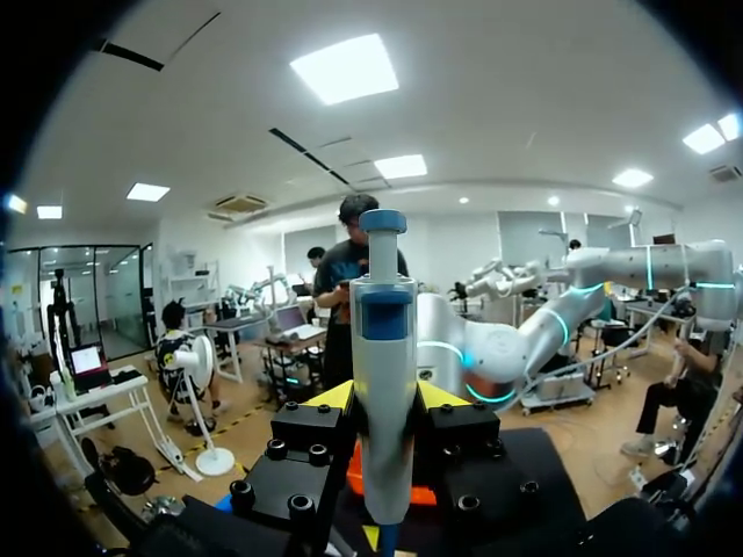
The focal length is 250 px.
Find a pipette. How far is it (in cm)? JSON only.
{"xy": [383, 349], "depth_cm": 9.1}
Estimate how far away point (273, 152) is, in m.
2.151
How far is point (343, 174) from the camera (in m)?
3.061
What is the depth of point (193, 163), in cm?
182.1
